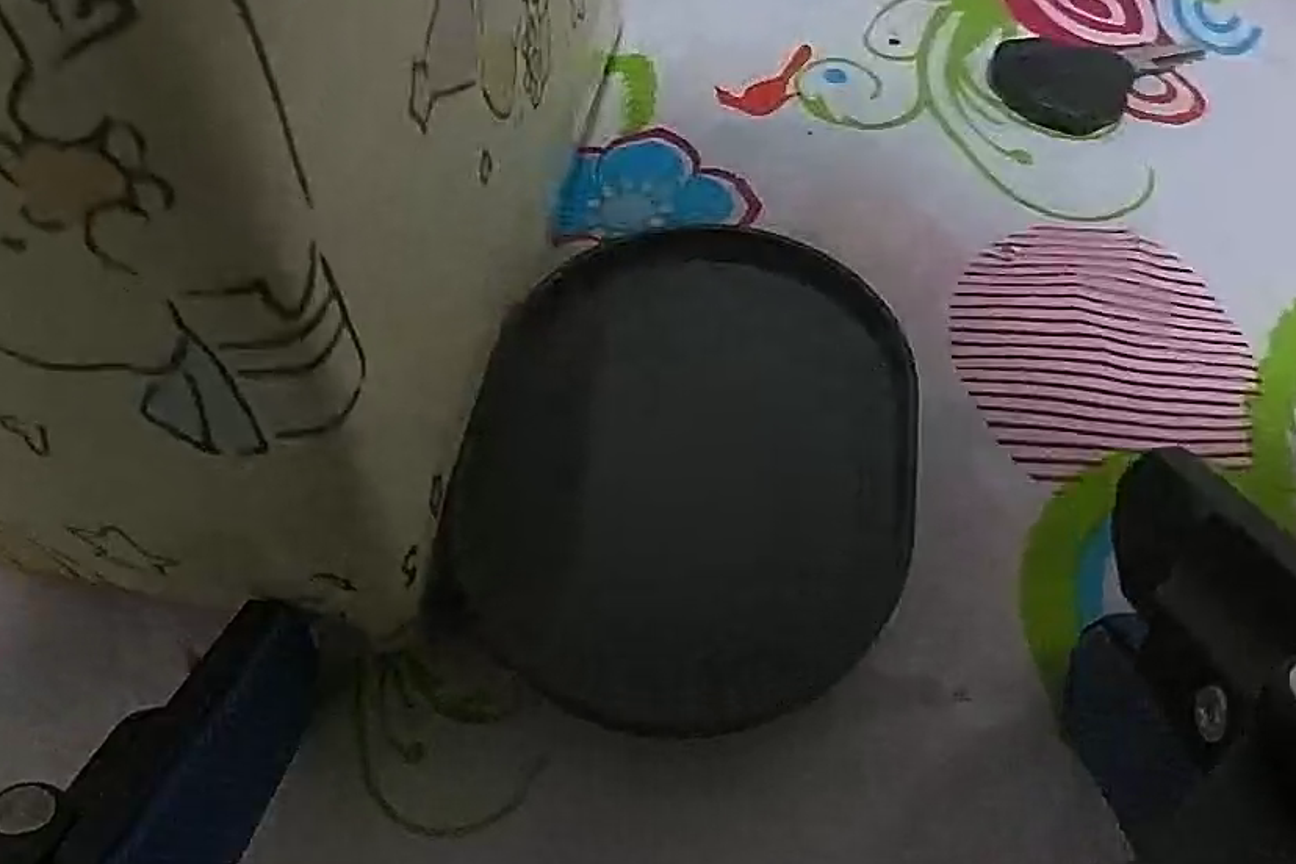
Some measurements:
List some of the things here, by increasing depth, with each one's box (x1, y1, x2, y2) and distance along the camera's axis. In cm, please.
- black oval tray: [441, 229, 917, 737]; 12.1 cm
- black car key: [986, 36, 1202, 138]; 19.6 cm

